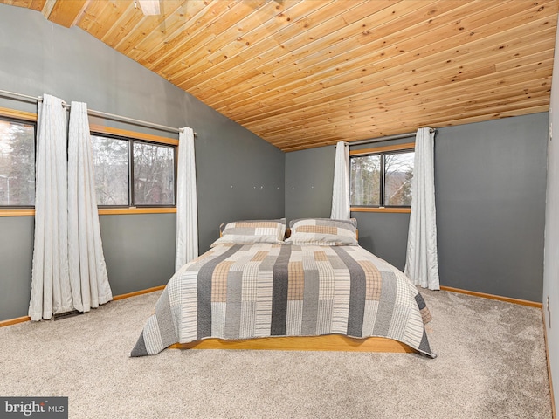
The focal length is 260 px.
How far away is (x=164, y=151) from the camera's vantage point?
3262 mm

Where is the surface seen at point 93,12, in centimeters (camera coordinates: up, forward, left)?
(169, 228, 160)

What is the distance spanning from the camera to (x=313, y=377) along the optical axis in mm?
1550

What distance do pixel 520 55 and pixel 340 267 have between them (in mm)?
2094

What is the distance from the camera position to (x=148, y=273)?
3061 mm

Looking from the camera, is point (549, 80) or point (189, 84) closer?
point (549, 80)

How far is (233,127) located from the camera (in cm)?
383

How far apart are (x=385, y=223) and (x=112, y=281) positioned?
3408mm

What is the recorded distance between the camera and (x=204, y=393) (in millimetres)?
1415

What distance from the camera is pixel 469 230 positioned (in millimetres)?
3074

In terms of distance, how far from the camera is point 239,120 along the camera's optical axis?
12.4 ft

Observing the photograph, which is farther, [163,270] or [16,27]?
[163,270]

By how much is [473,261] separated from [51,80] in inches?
185

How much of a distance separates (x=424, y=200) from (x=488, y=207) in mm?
633

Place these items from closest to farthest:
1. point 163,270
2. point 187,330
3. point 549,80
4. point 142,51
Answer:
point 187,330
point 549,80
point 142,51
point 163,270

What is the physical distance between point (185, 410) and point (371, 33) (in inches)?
105

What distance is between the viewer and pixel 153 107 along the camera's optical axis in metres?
3.04

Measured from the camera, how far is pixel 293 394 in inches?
55.5

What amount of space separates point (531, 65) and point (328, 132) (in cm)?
206

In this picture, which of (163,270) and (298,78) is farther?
(163,270)

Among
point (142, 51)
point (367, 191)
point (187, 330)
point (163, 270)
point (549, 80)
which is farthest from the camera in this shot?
point (367, 191)

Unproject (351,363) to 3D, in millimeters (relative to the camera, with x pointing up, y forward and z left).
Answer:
(-977, 1677, -457)

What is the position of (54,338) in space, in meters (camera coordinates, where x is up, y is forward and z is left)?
(-0.97, 2.00, 1.70)
